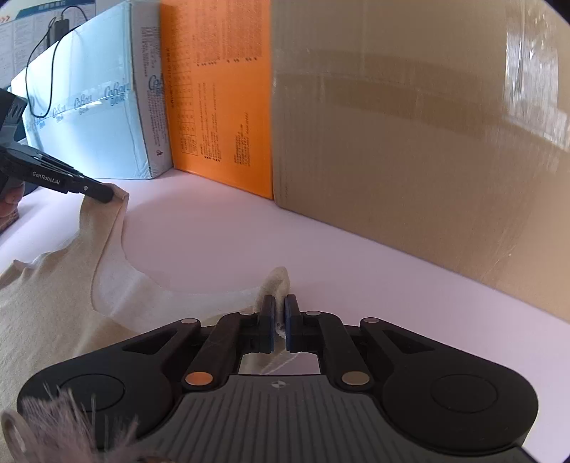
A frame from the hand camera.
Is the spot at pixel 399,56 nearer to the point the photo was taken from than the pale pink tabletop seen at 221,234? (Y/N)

Y.

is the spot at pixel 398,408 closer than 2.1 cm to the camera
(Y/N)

N.

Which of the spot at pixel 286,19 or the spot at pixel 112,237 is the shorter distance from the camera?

The spot at pixel 286,19.

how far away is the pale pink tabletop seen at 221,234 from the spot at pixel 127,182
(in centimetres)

23.4 cm.

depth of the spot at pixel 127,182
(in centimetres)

36.9 cm.

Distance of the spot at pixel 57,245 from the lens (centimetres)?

24.1 cm.

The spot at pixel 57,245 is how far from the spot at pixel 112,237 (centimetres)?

8.9 cm.

